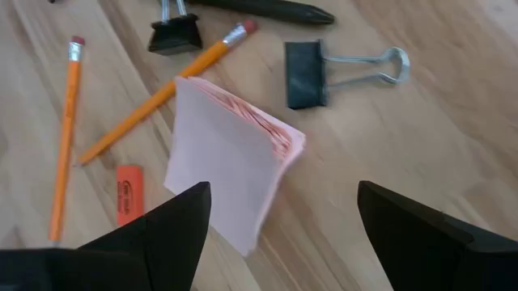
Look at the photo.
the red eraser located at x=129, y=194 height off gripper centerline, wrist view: down 4.3 centimetres
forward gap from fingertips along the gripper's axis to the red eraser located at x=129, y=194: 6.7 centimetres
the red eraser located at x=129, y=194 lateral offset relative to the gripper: left 10.8 centimetres
